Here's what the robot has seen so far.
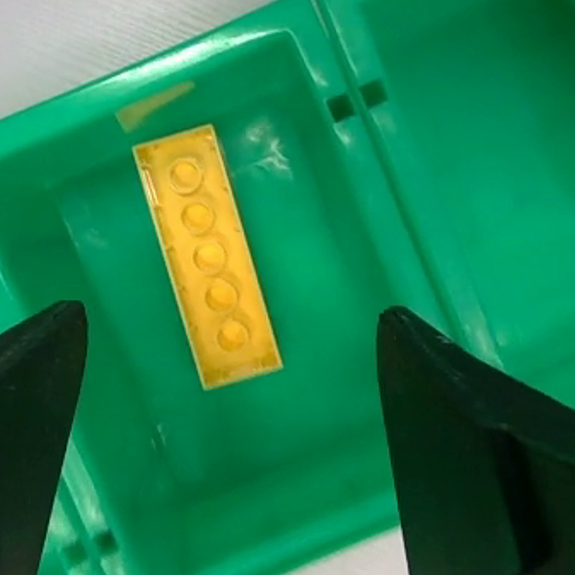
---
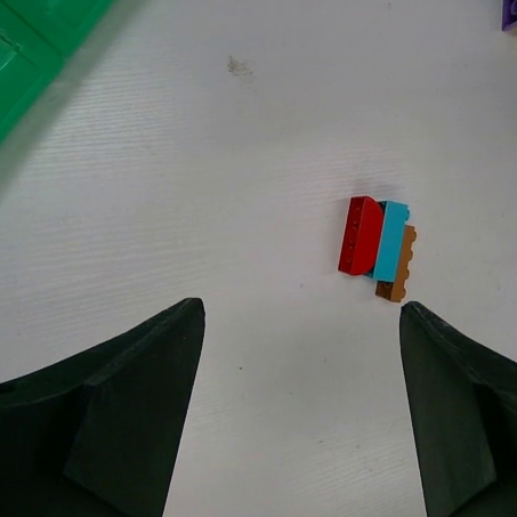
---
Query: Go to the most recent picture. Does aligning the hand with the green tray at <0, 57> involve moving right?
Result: No.
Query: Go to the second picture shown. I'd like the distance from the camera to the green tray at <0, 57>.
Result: 26 cm.
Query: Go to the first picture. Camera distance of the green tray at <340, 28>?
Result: 18 cm.
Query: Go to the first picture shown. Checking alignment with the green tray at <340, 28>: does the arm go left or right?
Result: Right.
